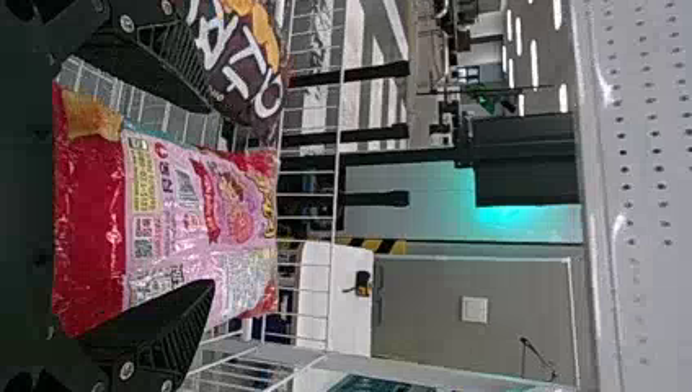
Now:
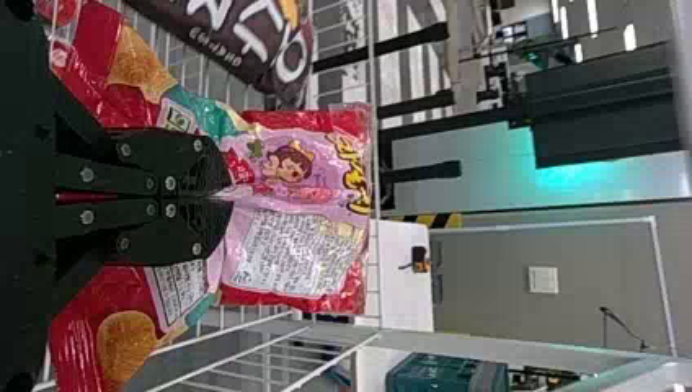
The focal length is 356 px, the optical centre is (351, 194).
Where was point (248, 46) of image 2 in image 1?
[233, 85]
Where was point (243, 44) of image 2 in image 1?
[229, 84]
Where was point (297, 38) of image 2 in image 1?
[277, 80]
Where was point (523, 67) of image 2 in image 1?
[473, 108]
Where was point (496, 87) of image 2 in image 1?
[448, 122]
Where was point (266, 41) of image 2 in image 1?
[249, 82]
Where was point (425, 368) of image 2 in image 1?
[360, 390]
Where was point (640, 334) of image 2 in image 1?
[552, 364]
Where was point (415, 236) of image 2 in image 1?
[361, 260]
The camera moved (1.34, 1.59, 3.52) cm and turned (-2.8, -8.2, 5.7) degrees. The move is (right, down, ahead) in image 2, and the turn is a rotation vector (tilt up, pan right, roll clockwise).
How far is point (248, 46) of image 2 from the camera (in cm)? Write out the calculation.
In image 1: (233, 85)
Lens distortion: small
With the camera's turn undone = (233, 85) rotated by (2.8, 8.2, -5.7) degrees = (275, 80)
Parallax in y = 80 - 46 = 34 px
Pixels from centre = 80 - 194 = -114 px
Depth = (focal length * move down - pixels from centre * move ahead) / parallax = (356 * 1.59 - (-114) * 3.52) / 34 = (566.04 - (-401.28)) / 34 = 967.32 / 34 = 28.5 cm
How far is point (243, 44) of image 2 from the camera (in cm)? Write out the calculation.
In image 1: (229, 84)
Lens distortion: small
With the camera's turn undone = (229, 84) rotated by (2.8, 8.2, -5.7) degrees = (271, 79)
Parallax in y = 79 - 44 = 35 px
Pixels from centre = 79 - 194 = -115 px
Depth = (focal length * move down - pixels from centre * move ahead) / parallax = (356 * 1.59 - (-115) * 3.52) / 35 = (566.04 - (-404.8)) / 35 = 970.84 / 35 = 27.7 cm
